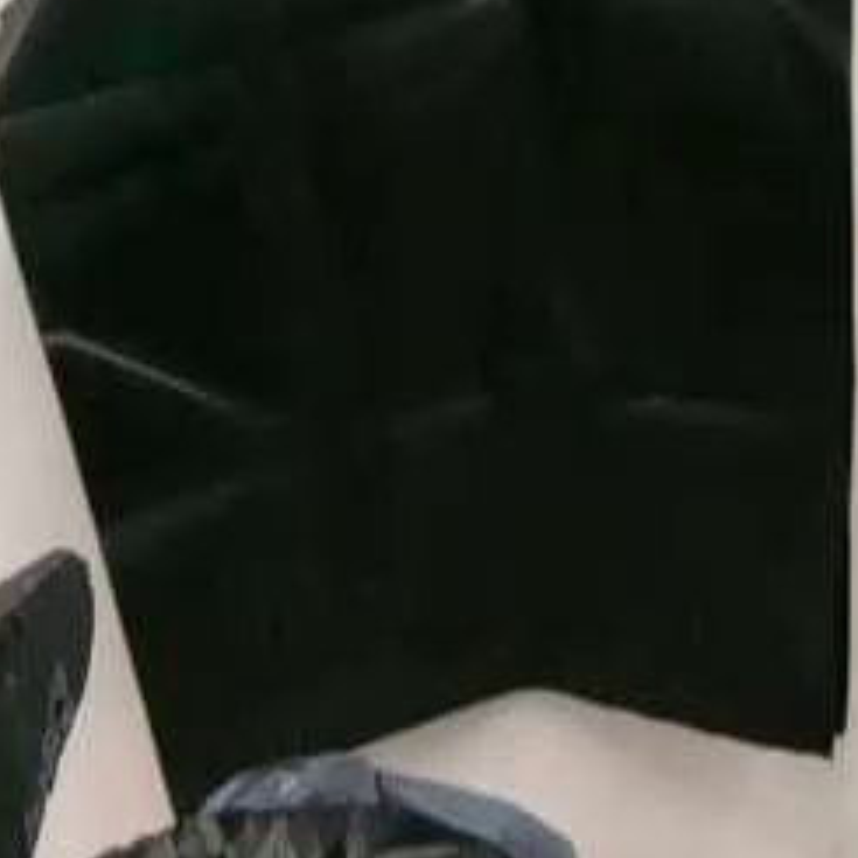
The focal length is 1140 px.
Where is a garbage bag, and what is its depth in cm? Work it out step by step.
Pixel: (414, 78)
Edges: (24, 264), (850, 255)
Span in the image = √((850 - 24)² + (264 - 255)²) = 826 px
Real span ≈ 29.5 cm
Depth = focal length × real span / span in the image = 1140 × 29.5 / 826 = 40.7 cm
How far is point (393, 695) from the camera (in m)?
0.51
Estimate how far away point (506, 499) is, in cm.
46.0
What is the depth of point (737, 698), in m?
0.47
